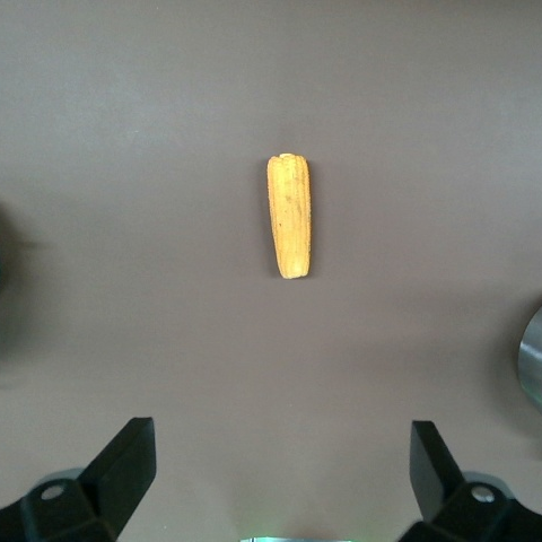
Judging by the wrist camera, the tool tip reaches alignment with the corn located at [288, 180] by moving up.
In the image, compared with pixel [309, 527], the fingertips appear higher.
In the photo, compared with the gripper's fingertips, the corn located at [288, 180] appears higher.
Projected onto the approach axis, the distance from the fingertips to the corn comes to 15 inches.
